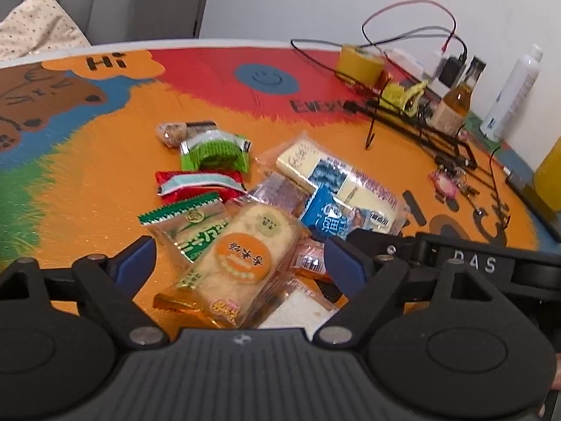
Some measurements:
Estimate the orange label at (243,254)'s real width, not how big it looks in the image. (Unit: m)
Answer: 0.031 m
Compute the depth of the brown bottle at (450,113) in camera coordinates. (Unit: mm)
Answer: 436 mm
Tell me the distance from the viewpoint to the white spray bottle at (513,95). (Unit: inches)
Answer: 18.8 in
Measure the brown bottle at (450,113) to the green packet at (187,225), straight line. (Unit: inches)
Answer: 17.8 in
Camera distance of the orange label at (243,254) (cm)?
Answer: 17.2 cm
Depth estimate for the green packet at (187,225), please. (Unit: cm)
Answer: 20.7 cm
